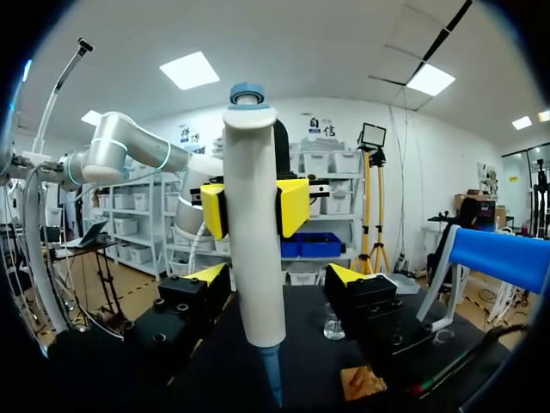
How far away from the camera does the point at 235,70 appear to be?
1.716 metres

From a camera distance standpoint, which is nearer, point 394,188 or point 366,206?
point 366,206

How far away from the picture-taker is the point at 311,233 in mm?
2248

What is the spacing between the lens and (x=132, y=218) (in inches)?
97.33

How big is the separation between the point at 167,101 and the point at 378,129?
2937 mm

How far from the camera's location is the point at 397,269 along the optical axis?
2084 mm

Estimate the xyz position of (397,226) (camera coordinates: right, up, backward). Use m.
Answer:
(1.688, -0.367, -2.164)

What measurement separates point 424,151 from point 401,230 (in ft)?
4.401

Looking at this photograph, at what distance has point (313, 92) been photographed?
222.4 cm

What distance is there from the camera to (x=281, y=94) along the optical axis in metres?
2.297

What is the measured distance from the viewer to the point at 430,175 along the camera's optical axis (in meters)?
2.130

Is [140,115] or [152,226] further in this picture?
[140,115]

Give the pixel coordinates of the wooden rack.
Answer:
(361, 382)

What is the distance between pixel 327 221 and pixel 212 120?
2240mm

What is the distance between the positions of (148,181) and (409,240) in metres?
3.826

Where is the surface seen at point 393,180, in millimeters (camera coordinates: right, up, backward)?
(1622, 292, -2194)

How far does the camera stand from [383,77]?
1598 mm

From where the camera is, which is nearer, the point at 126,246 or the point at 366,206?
the point at 366,206
